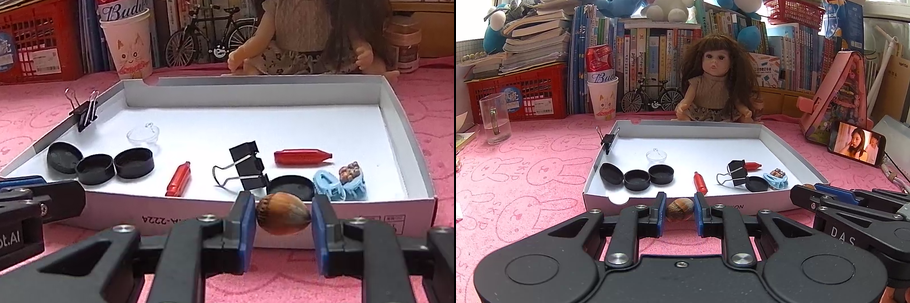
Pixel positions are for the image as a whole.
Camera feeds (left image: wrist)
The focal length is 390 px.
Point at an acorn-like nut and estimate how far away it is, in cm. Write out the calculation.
Position in the image: (284, 214)
Edge pixels: (281, 192), (285, 234)
Size in the image = √((285 - 281)² + (234 - 192)²) = 42 px
True size ≈ 1.6 cm
Depth = focal length × true size / size in the image = 390 × 1.6 / 42 = 14.9 cm
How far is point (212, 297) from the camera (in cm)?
18.5
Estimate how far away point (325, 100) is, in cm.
41.4
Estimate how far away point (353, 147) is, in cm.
32.8
